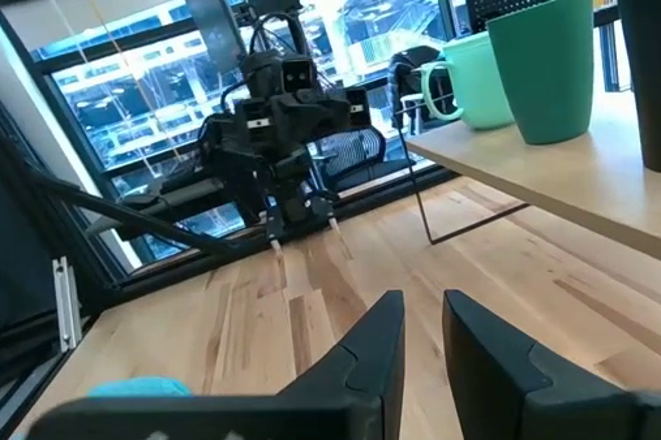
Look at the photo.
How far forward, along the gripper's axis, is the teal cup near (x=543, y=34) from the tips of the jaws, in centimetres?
24.3 cm
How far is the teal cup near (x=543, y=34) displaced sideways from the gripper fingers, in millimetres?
103 mm to the right
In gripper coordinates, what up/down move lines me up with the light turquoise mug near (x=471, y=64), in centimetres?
6.8 cm up
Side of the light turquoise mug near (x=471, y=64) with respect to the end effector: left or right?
Right
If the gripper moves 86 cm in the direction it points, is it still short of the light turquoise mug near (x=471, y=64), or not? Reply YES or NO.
NO
